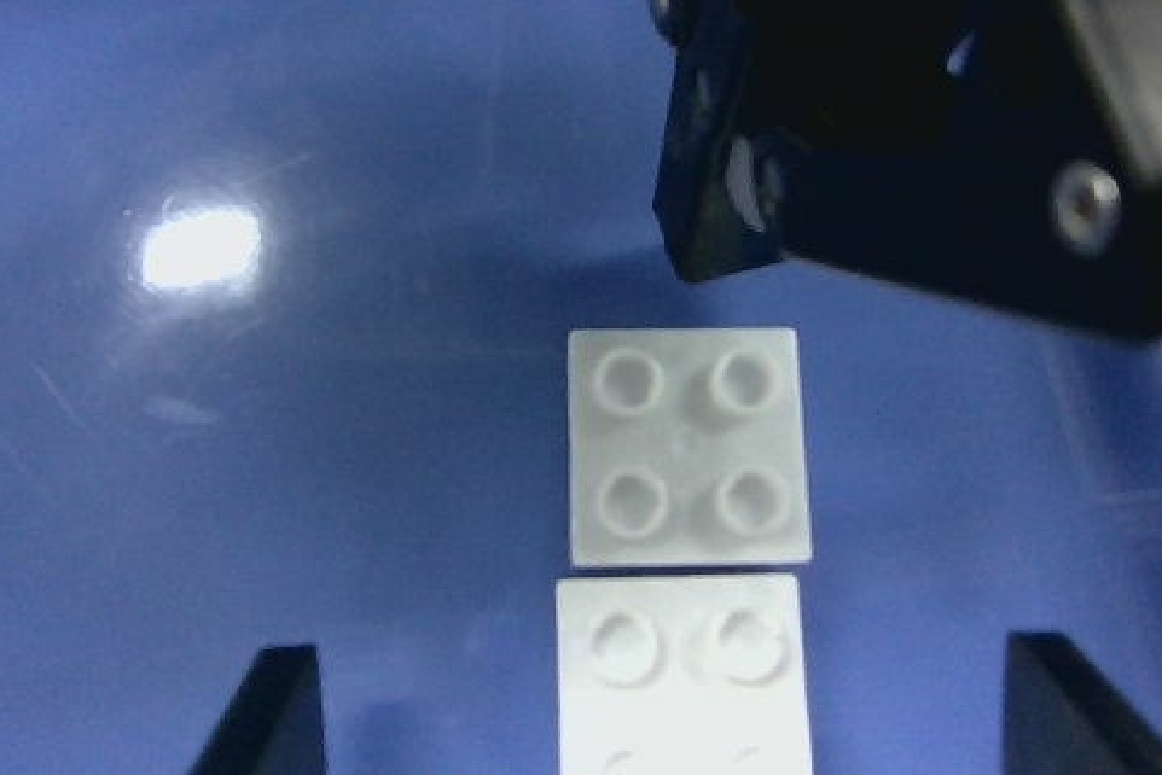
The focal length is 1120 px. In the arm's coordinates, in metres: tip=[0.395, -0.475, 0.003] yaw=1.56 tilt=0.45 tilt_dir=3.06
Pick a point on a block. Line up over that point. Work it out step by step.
Block: pixel (689, 476)
Going straight down, the gripper lands at: (655, 664)
Offset right in the picture ≈ 0.004 m
Offset up in the picture ≈ 0.024 m
Picture right, in the arm's axes = (cos(yaw), sin(yaw)) = (cos(1.56), sin(1.56)) = (0.011, 1.000)
Picture up, in the arm's axes = (-sin(yaw), cos(yaw)) = (-1.000, 0.011)
Move = offset right * picture right + offset up * picture up = 0.004 * (0.011, 1.000) + 0.024 * (-1.000, 0.011) = (-0.024, 0.004) m
Goal = tip + move = (0.395, -0.475) + (-0.024, 0.004) = (0.371, -0.471) m
Distance to move = sqrt((-0.024)^2 + 0.004^2) = 0.024 m
Already lined up (within 0.02 m)? 0.024 >= 0.02, so no
